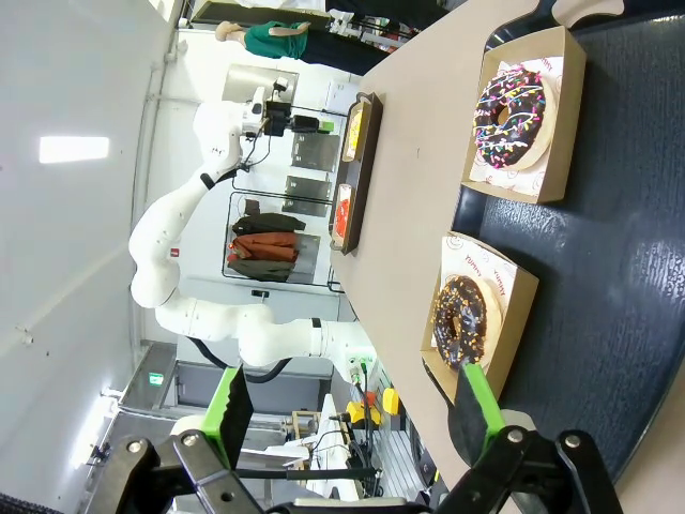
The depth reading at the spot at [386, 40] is 2.5 meters.
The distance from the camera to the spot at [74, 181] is 2.2 meters.
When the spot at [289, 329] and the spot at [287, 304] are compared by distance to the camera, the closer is the spot at [289, 329].
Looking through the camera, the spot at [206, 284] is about 4.2 meters away.
